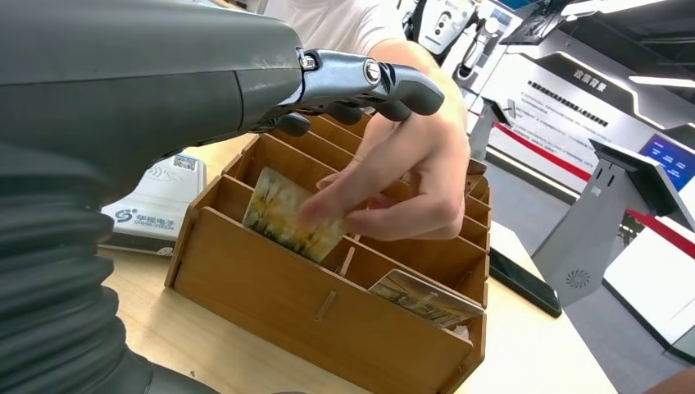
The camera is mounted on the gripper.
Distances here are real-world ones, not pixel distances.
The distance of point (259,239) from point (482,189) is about 20.1 centimeters.
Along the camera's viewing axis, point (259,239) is 20.0 centimeters out.
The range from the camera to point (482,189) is 30.8 centimeters.
